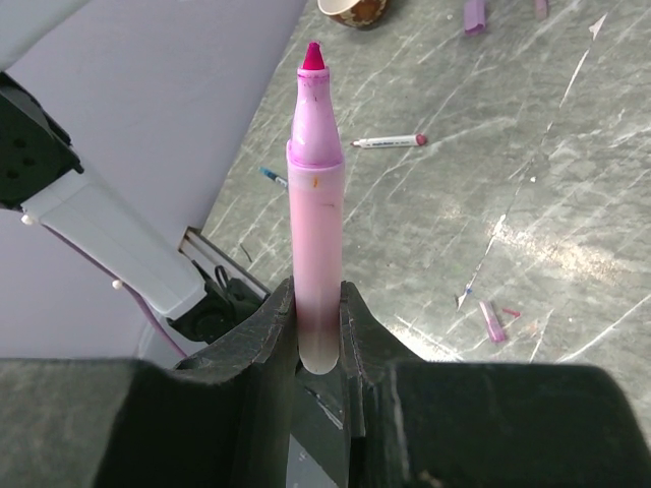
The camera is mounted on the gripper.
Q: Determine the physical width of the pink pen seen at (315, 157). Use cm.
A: Roughly 1.4 cm
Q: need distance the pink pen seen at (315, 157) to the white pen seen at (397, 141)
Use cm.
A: Roughly 42.2 cm
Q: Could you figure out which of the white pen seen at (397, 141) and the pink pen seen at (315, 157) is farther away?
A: The white pen
